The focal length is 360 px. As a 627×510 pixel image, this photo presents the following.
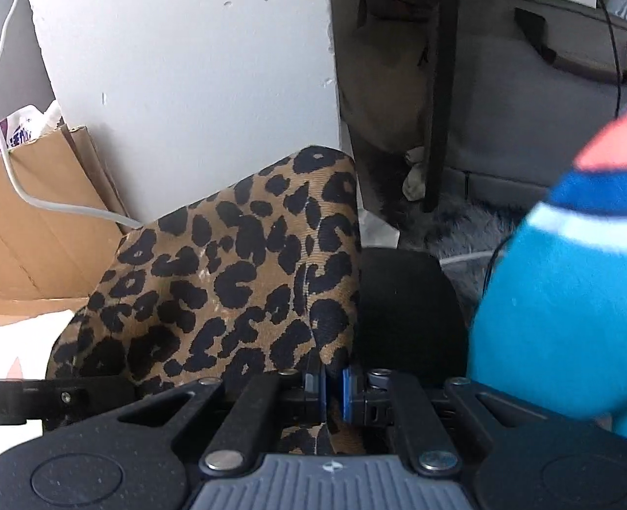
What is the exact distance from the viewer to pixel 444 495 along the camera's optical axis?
0.148 ft

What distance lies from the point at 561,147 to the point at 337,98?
0.950 ft

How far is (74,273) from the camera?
0.36m

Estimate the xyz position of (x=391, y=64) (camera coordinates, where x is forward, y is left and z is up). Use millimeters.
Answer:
(438, -101, 257)

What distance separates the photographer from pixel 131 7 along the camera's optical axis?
7.50 inches

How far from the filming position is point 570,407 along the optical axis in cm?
6.9

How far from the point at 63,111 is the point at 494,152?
455mm

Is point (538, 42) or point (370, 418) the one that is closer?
point (370, 418)

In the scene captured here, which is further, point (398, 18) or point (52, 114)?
point (398, 18)

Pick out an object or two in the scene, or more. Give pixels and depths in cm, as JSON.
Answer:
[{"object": "grey cabinet", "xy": [535, 98], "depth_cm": 33.2}]

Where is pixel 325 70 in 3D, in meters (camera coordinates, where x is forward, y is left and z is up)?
(0.236, -0.007, 0.130)

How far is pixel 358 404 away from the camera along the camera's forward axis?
0.09 m

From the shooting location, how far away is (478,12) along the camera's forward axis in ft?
1.03

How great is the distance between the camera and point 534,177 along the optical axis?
38.2cm

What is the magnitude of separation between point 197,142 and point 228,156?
0.088 feet

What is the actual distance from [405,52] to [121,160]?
36.8cm

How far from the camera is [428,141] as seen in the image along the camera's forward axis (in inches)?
15.93
